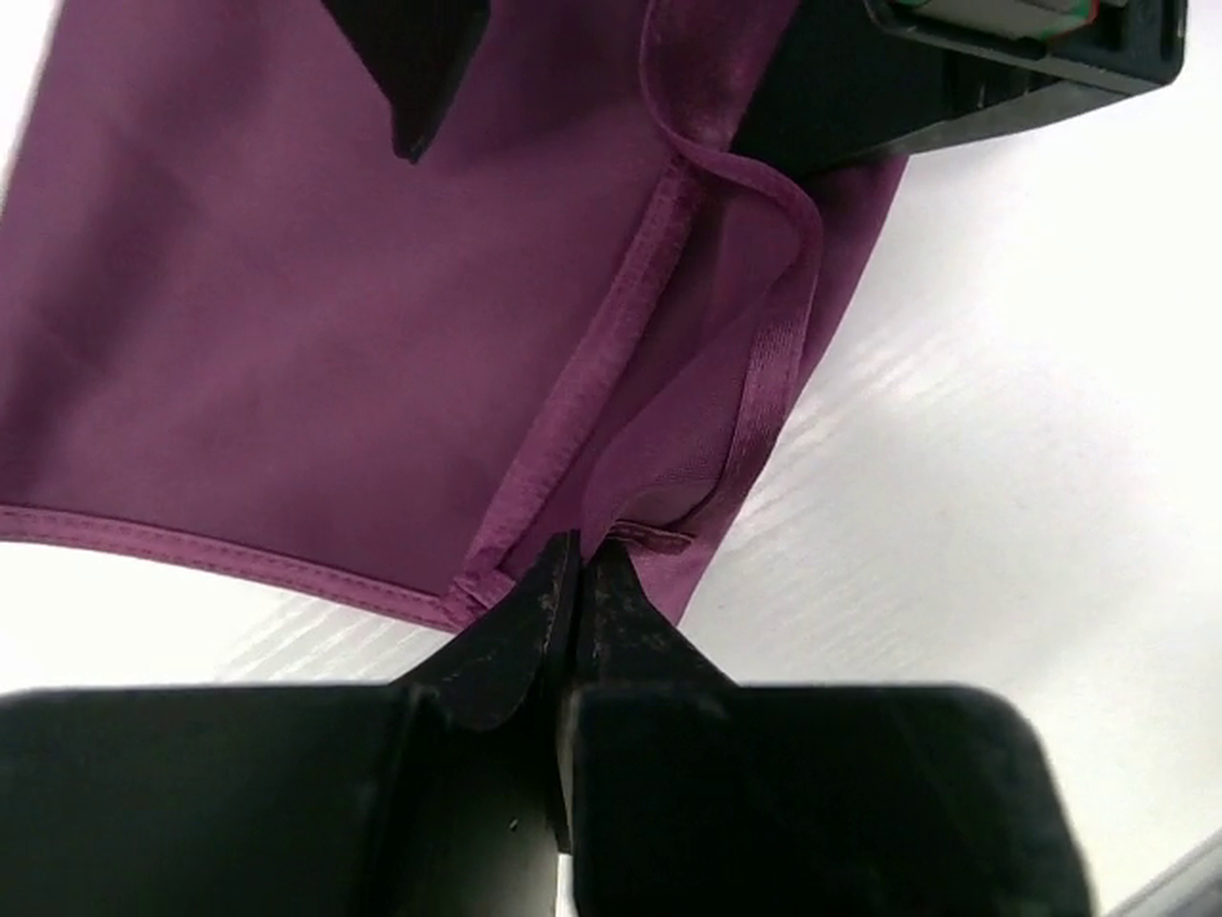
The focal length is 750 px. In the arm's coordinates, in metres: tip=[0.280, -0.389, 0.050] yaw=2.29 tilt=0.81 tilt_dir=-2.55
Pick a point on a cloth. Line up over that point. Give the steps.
Cloth: at (316, 363)
Where the gripper would land: (574, 523)
Gap right in the picture ≈ -0.059 m
Gap up in the picture ≈ 0.039 m
Picture right, in the arm's axes = (cos(yaw), sin(yaw)) = (cos(2.29), sin(2.29)) = (-0.659, 0.752)
Picture up, in the arm's axes = (-sin(yaw), cos(yaw)) = (-0.752, -0.659)
Move = gap right * picture right + gap up * picture up = -0.059 * (-0.659, 0.752) + 0.039 * (-0.752, -0.659) = (0.010, -0.070) m
Target = tip + move = (0.280, -0.389) + (0.010, -0.070) = (0.290, -0.459) m
Distance to move = sqrt(0.010^2 + (-0.070)^2) = 0.071 m
Lined up before the move (within 0.02 m)? 0.071 >= 0.02, so no
